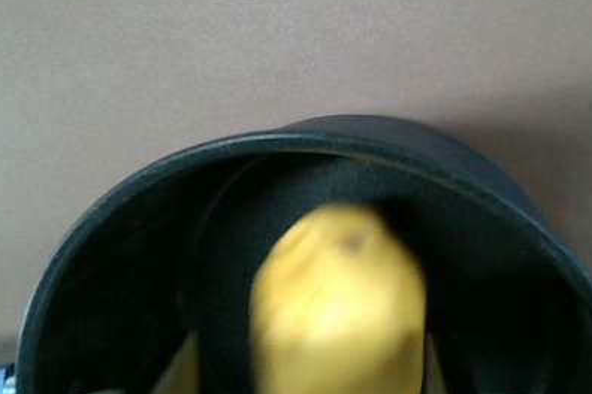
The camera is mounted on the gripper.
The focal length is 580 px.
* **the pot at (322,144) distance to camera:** 12.1 centimetres
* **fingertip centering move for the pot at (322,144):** 0.4 centimetres right; 6.6 centimetres up
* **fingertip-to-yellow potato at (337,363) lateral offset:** 0.6 centimetres right
